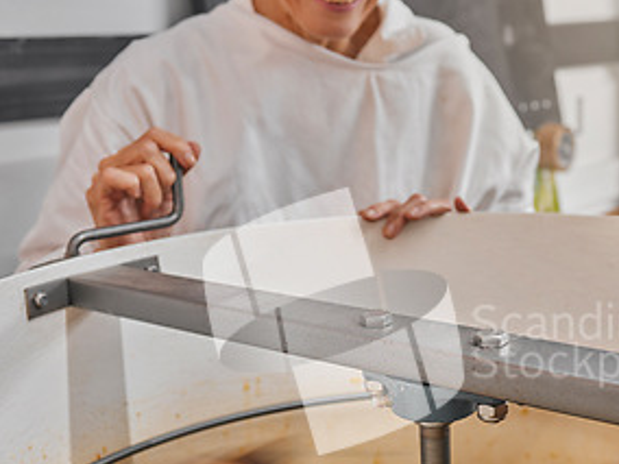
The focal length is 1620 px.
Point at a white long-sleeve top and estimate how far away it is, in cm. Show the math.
Position in the image: (295, 120)
Endpoints: (64, 129), (513, 112)
Span in the image = √((513 - 64)² + (129 - 112)²) = 449 px
True span ≈ 59.3 cm
Distance from the camera = focal length · true span / span in the image = 1620 · 59.3 / 449 = 214.0 cm
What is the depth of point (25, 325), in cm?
129.4
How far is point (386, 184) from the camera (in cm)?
217.3
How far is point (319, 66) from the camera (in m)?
2.14
